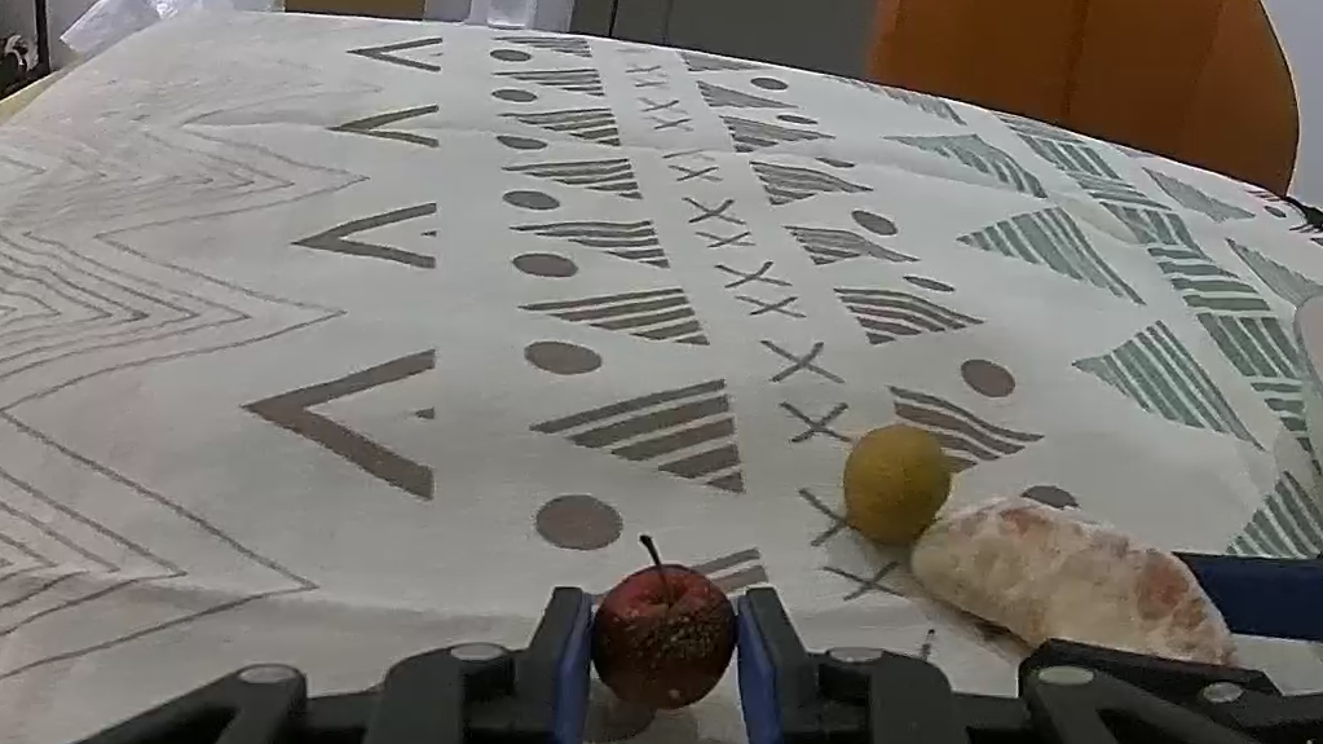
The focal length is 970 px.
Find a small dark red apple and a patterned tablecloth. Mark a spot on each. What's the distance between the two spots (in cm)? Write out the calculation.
Small dark red apple: at (664, 639), depth ≈ 14.2 cm
Patterned tablecloth: at (163, 361), depth ≈ 21.2 cm
Difference across the image ≈ 13.0 cm
Depth difference = 21.2 − 14.2 = 7.0 cm
Total distance = √(difference across the image² + depth difference²) = √(13.0² + 7.0²) = 14.8 cm
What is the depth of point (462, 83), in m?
0.389
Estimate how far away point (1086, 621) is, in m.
0.188
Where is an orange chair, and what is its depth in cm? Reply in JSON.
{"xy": [1081, 12], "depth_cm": 75.8}
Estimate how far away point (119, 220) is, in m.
0.261
